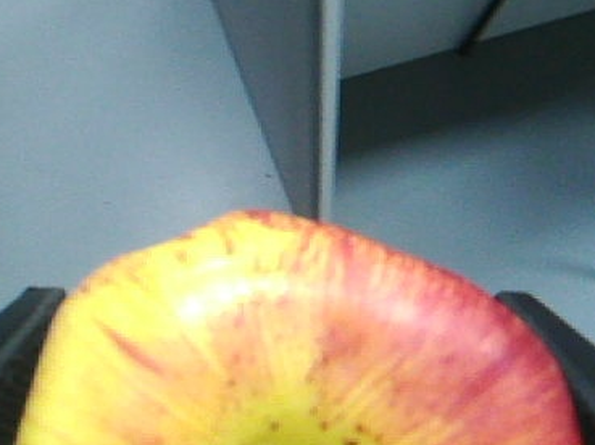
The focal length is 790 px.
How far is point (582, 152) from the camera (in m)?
1.380
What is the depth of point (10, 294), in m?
1.221
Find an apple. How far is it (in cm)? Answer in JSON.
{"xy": [268, 384], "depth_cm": 9.5}
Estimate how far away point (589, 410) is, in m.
0.097
